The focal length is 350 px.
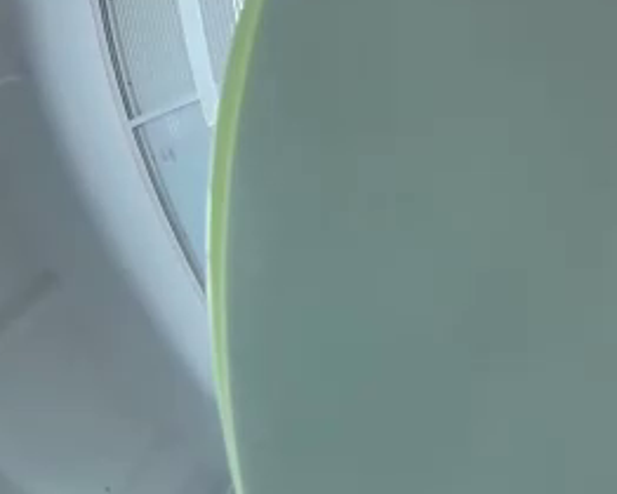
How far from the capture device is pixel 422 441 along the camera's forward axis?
48 mm

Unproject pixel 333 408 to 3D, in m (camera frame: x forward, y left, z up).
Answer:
(0.056, -0.003, -0.026)

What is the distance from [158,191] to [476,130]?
1.785 meters

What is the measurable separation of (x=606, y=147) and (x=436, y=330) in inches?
1.61

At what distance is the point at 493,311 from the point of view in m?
0.047

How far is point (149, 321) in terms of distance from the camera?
2188 millimetres

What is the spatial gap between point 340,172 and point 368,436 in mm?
44

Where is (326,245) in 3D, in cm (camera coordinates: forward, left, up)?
(6.1, -0.3, 0.0)

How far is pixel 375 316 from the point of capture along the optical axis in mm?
55

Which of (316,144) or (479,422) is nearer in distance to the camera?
(479,422)

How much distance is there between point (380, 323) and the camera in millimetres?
55

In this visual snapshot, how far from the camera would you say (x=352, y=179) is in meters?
0.061

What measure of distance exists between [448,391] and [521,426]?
0.52 inches

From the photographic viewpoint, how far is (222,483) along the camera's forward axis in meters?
2.951

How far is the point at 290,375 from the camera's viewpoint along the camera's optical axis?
0.199ft

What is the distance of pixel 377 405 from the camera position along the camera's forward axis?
5.3 centimetres

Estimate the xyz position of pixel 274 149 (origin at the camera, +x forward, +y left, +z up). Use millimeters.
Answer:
(70, 6, 17)

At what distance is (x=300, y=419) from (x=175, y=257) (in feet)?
6.259

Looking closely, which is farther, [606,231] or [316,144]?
[316,144]
